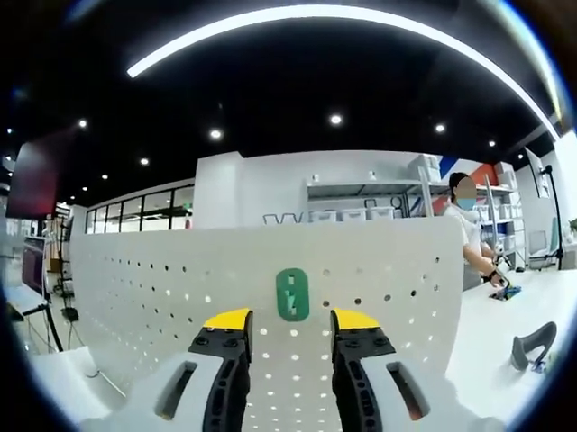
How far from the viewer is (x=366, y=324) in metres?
0.09

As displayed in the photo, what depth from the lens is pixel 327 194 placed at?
93.68 inches

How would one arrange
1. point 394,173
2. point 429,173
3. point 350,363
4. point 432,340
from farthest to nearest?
point 394,173, point 429,173, point 432,340, point 350,363

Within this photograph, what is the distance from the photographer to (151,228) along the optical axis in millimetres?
3439

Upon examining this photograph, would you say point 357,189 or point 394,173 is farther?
point 394,173

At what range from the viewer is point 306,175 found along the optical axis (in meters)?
2.70

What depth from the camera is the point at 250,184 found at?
277.5 centimetres

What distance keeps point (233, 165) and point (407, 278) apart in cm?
276.4

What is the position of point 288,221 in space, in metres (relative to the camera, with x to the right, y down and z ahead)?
(-0.045, -0.014, 2.617)

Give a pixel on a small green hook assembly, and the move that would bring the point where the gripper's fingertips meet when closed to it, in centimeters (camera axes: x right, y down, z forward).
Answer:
(292, 294), offset (-1.0, 0.1, 1.6)

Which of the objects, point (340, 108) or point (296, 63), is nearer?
point (296, 63)

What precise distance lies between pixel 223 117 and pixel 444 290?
2.90 metres

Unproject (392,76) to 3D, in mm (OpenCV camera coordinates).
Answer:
(1178, -1703, 1489)

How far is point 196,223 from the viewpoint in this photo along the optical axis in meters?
2.49

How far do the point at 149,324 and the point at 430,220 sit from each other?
0.32m

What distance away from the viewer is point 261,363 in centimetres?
13.8

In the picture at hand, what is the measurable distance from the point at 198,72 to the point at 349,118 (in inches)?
81.36

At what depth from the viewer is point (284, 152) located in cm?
302.0
